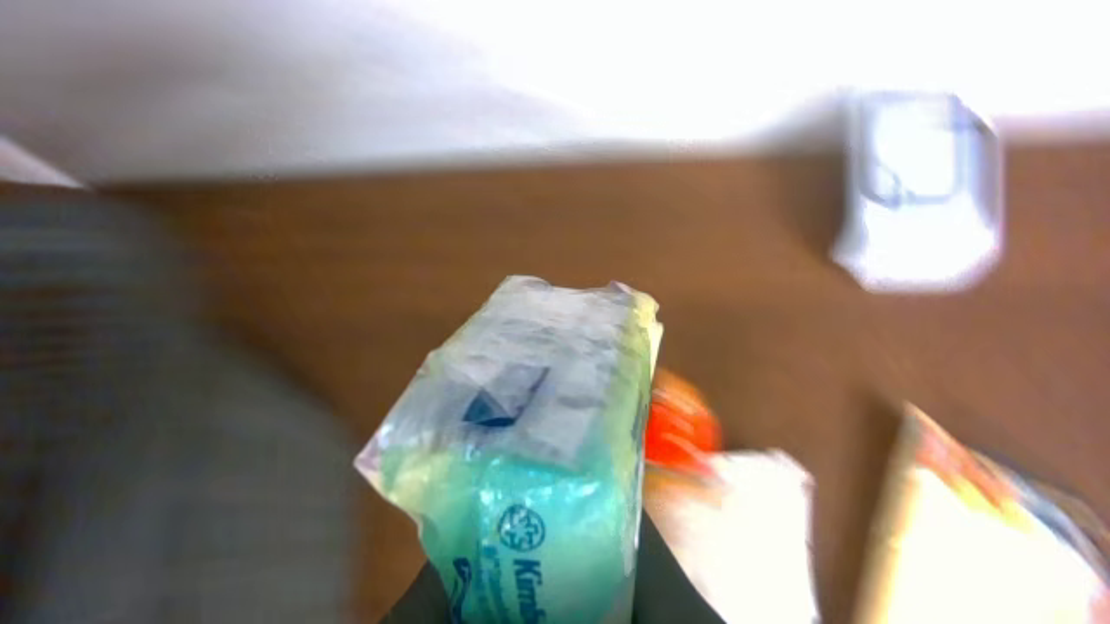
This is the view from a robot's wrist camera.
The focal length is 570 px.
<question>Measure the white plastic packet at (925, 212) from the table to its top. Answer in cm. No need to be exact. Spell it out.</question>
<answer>Nine centimetres</answer>
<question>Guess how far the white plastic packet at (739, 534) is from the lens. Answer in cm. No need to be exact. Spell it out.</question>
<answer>Thirty-eight centimetres</answer>
